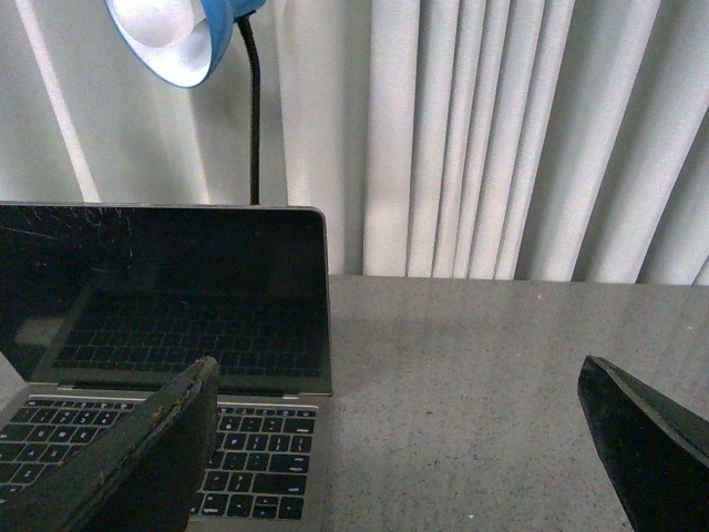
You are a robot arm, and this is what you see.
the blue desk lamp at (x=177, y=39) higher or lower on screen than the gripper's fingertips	higher
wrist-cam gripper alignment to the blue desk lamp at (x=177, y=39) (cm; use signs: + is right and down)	-15.1, -5.5
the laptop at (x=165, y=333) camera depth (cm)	37.6
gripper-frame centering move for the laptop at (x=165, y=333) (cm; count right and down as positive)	-17.1, 16.4
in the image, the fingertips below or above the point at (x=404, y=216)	below
